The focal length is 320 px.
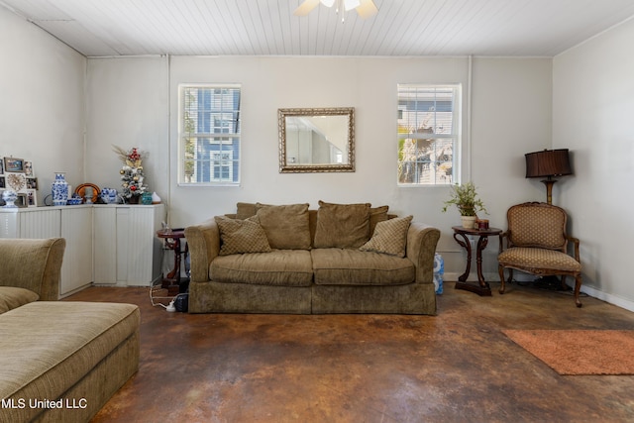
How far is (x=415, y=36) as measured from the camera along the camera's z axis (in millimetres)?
3371

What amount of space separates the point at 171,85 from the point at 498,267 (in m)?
4.48

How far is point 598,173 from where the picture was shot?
334 centimetres

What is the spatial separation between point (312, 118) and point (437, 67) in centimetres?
166

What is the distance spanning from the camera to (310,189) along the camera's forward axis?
3918 mm

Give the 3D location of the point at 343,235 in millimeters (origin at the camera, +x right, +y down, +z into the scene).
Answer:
(282, 255, 3430)

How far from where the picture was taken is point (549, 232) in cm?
357

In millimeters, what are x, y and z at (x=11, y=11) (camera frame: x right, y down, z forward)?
(-2742, -1795, 2865)

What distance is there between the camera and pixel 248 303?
280 centimetres

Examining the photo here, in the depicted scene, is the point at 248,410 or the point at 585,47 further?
the point at 585,47

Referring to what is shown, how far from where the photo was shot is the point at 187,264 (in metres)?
3.70

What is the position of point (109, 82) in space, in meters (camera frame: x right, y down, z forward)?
(-2.52, -1.56, 3.87)

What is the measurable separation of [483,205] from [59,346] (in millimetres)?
4133

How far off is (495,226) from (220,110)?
12.2 ft

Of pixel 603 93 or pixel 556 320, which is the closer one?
pixel 556 320

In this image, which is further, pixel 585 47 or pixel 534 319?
pixel 585 47

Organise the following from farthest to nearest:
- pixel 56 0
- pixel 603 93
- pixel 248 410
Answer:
pixel 603 93, pixel 56 0, pixel 248 410

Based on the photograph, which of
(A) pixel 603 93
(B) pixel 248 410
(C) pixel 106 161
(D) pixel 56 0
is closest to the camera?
(B) pixel 248 410

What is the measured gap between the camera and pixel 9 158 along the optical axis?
112 inches

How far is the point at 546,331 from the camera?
8.21 feet

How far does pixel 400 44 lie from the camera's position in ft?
11.7

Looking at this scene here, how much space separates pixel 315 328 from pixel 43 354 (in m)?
1.72

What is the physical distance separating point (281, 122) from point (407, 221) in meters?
1.90
